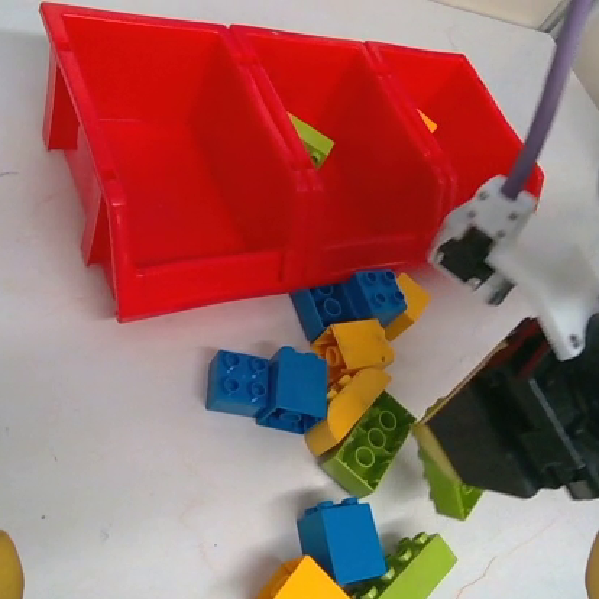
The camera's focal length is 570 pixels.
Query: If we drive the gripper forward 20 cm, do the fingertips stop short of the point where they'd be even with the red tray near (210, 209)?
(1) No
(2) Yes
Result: (2)
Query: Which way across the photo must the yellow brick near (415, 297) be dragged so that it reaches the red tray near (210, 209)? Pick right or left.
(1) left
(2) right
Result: (1)
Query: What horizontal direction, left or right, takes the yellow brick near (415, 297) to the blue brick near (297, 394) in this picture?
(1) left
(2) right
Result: (1)
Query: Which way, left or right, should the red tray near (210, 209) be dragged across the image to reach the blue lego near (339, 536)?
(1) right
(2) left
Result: (1)
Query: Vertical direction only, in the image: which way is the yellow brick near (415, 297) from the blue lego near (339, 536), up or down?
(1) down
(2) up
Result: (2)
